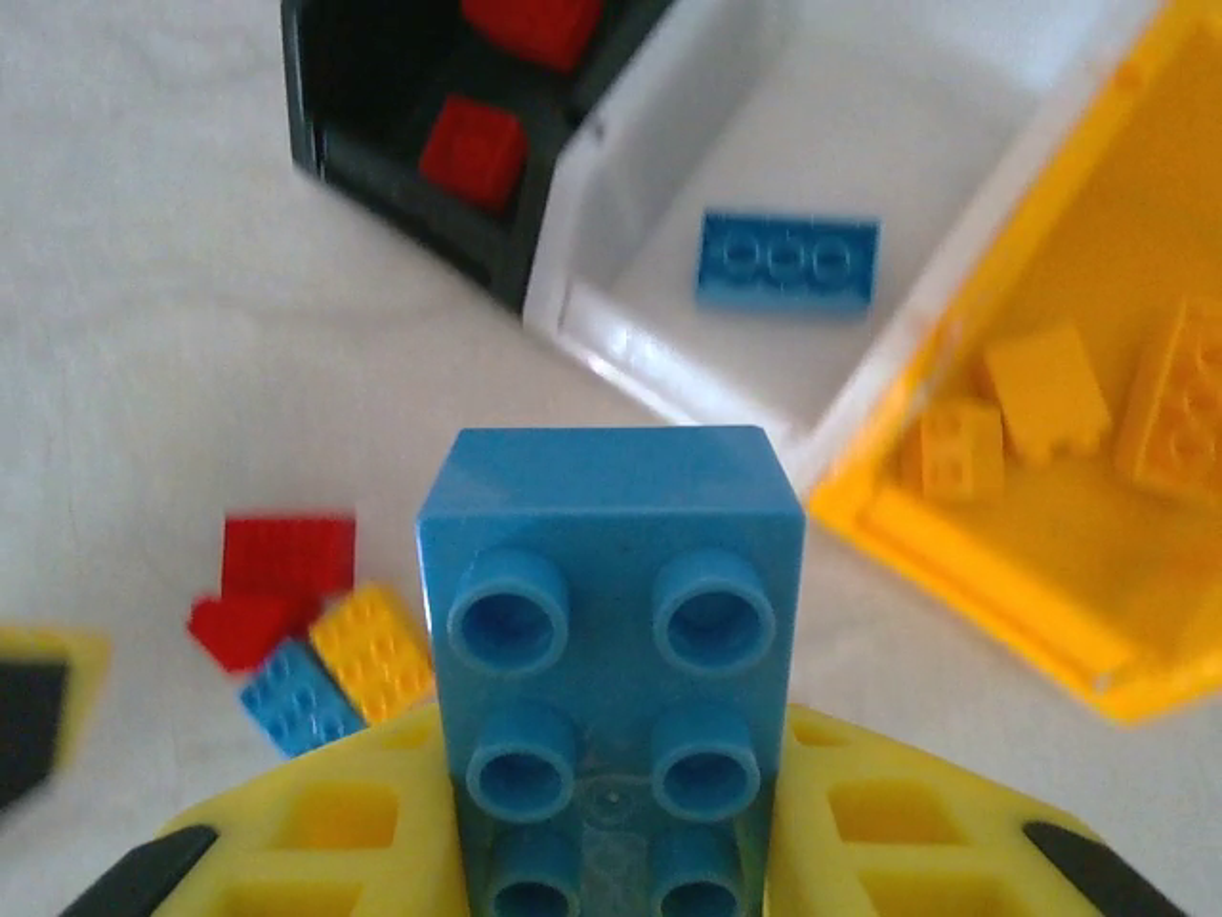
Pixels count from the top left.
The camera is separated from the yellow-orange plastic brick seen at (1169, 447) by 0.247 metres.
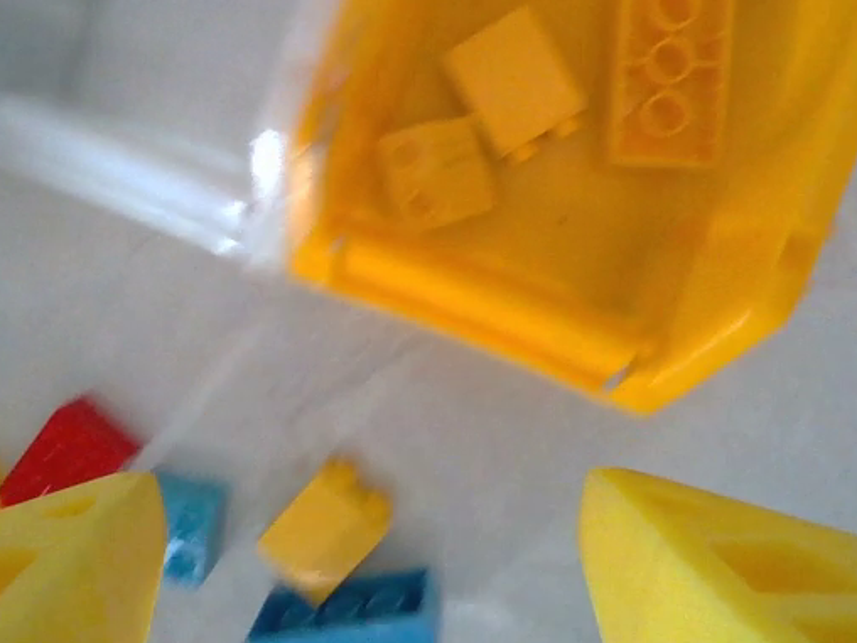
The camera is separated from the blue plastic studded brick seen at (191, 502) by 0.237 metres.
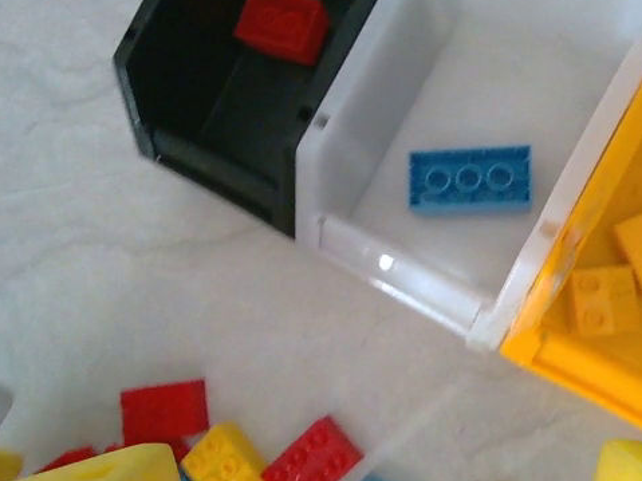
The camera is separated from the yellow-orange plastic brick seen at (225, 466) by 0.296 metres.
